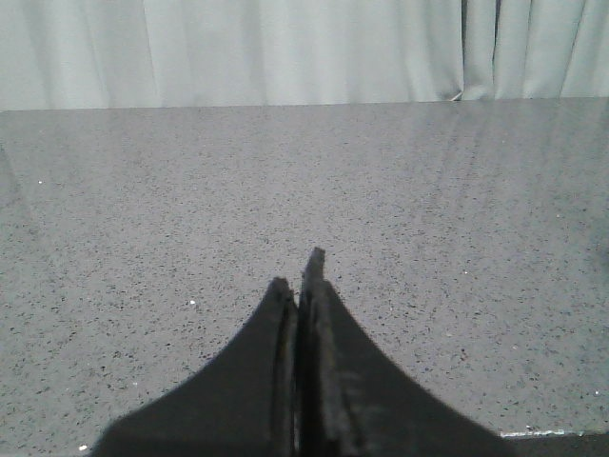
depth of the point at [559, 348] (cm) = 32
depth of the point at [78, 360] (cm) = 32
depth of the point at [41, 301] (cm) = 37
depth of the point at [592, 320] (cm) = 34
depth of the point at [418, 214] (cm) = 48
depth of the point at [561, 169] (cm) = 57
